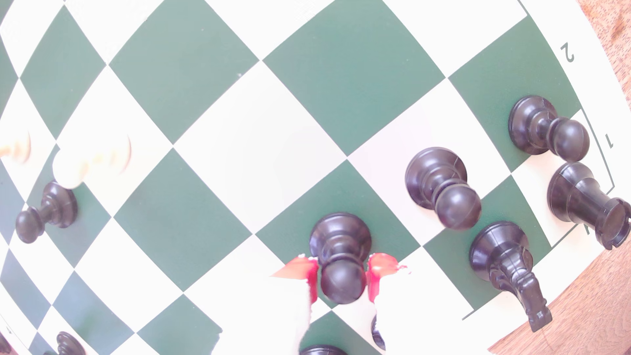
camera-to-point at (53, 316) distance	5.4 inches.
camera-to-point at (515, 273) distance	3.9 inches.
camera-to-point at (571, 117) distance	4.3 inches.
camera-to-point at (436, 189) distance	3.8 inches.
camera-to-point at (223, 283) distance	5.0 inches.
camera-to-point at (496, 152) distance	4.4 inches.
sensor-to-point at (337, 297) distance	3.7 inches.
